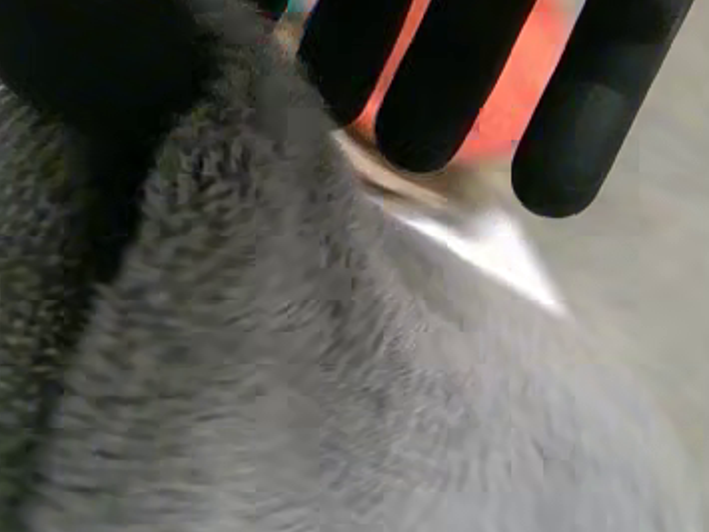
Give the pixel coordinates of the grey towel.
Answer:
(278, 487)

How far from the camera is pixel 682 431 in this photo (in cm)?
66.7

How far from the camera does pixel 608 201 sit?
749 millimetres

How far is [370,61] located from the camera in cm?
13.7

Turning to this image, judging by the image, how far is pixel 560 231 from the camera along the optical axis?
0.769 meters

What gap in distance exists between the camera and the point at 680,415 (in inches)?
26.42

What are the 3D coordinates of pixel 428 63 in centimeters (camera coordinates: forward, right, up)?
(12.9, 1.2, 3.4)

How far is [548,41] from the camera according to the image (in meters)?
0.566

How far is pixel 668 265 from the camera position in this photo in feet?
2.308

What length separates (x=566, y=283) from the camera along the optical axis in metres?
0.754
